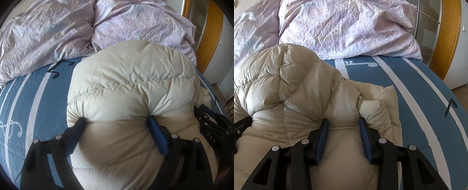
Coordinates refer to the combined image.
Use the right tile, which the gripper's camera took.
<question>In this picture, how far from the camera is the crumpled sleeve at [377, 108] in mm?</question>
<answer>That's 97 millimeters.</answer>
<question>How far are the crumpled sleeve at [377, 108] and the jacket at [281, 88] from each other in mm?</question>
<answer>Around 101 millimeters.</answer>
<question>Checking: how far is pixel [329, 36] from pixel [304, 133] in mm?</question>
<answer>Just about 286 millimeters.</answer>
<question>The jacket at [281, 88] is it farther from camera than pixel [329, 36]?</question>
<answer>no</answer>
